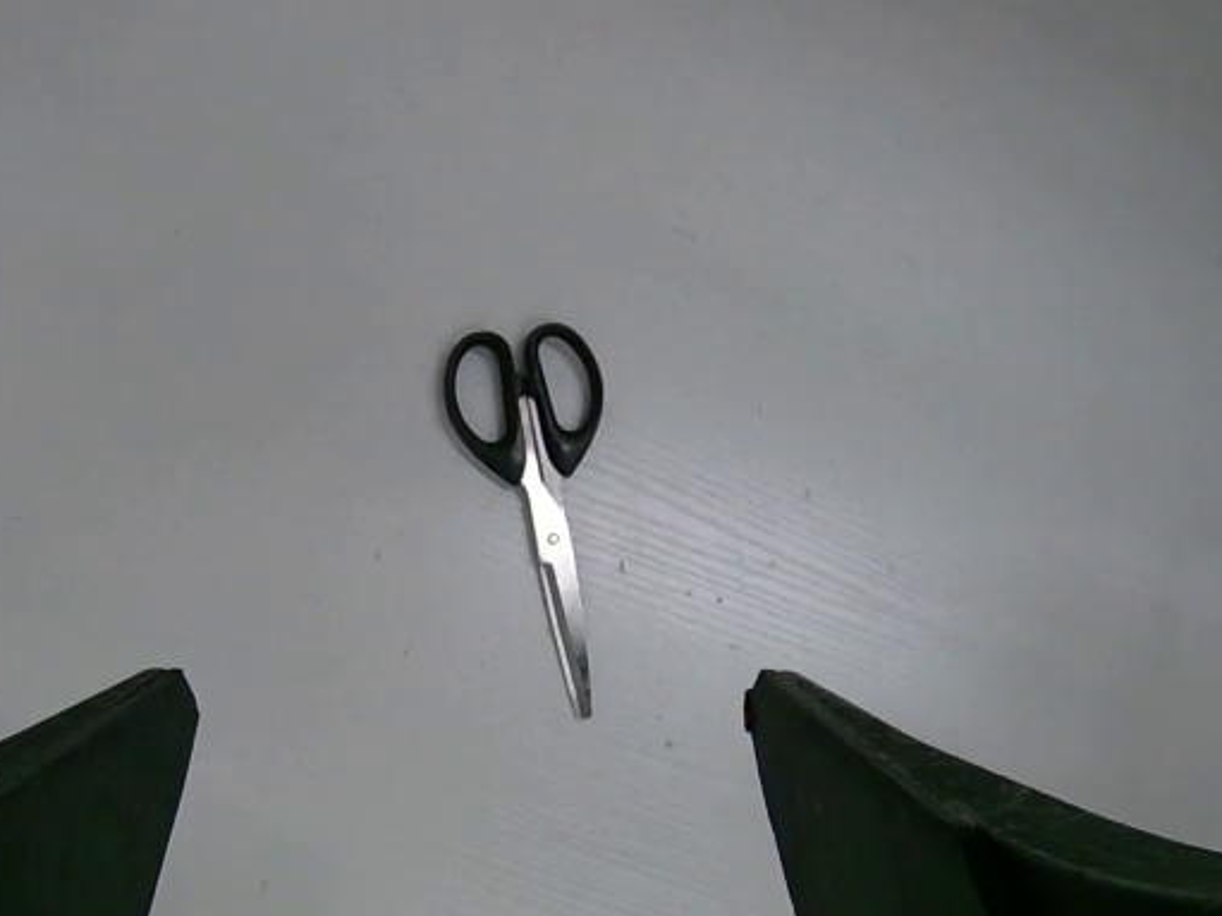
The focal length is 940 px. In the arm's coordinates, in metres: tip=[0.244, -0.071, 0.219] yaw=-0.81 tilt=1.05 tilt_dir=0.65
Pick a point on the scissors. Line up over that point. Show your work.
Scissors: pixel (534, 453)
Going straight down, the gripper lands at: (383, 711)
Error right in the picture ≈ 0.058 m
Error up in the picture ≈ 0.101 m
Picture right, in the arm's axes = (cos(yaw), sin(yaw)) = (cos(-0.81), sin(-0.81)) = (0.689, -0.724)
Picture up, in the arm's axes = (-sin(yaw), cos(yaw)) = (0.724, 0.689)
Move = error right * picture right + error up * picture up = 0.058 * (0.689, -0.724) + 0.101 * (0.724, 0.689) = (0.113, 0.028) m
Goal = tip + move = (0.244, -0.071) + (0.113, 0.028) = (0.357, -0.043) m
Length of the move = sqrt(0.113^2 + 0.028^2) = 0.116 m
Lined up already (within 0.02 m)? 0.116 >= 0.02, so no
